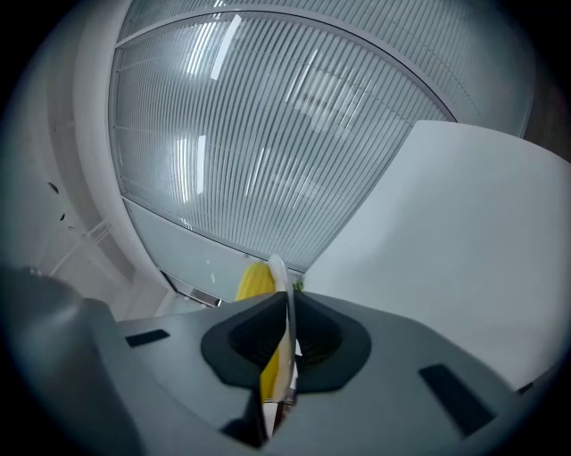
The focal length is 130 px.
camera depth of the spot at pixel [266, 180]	21.5 inches
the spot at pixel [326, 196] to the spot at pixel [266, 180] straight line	10.3 inches
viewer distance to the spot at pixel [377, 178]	18.1 inches
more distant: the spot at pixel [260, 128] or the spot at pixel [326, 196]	the spot at pixel [326, 196]
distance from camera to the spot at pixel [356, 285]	15.3 inches
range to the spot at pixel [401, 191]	13.0 inches
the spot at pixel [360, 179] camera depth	19.0 inches
